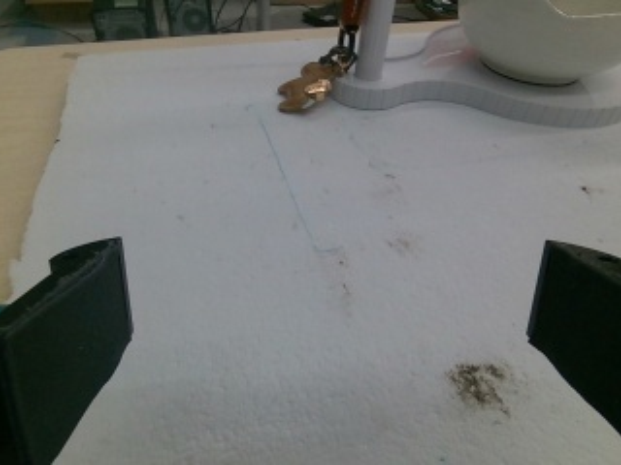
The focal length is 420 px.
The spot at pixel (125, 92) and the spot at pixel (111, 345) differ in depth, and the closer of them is the spot at pixel (111, 345).
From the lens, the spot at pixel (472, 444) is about 14.7 cm away.
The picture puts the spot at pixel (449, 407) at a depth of 15.5 cm.
